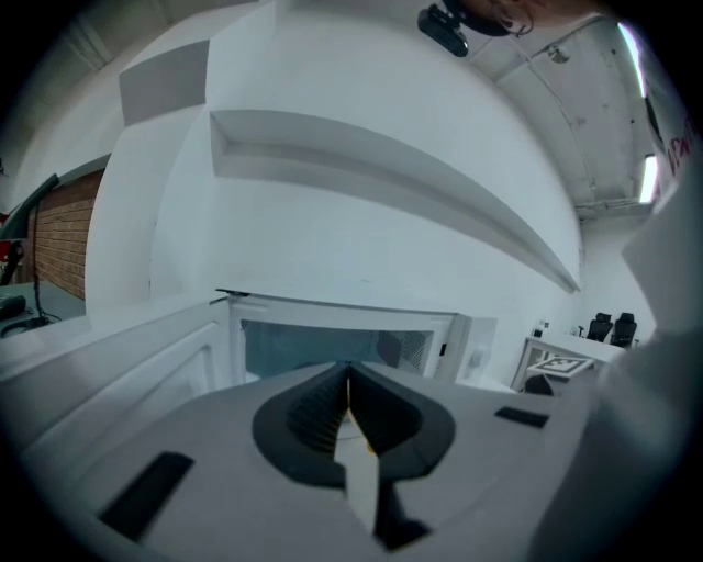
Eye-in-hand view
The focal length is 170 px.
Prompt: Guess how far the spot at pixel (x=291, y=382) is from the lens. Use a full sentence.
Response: The distance from the camera to the spot at pixel (x=291, y=382) is 0.074 metres.

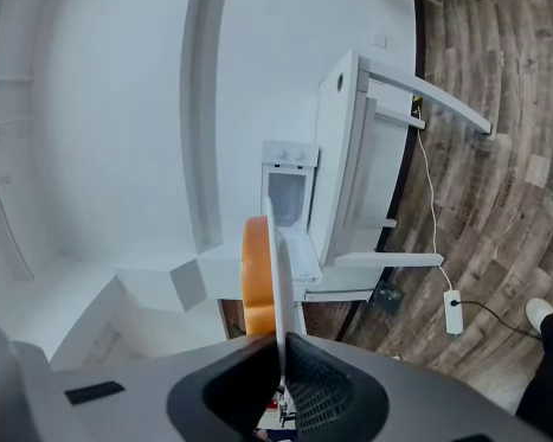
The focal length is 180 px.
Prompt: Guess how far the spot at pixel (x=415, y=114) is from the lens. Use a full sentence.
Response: The distance from the camera to the spot at pixel (x=415, y=114) is 0.984 metres.

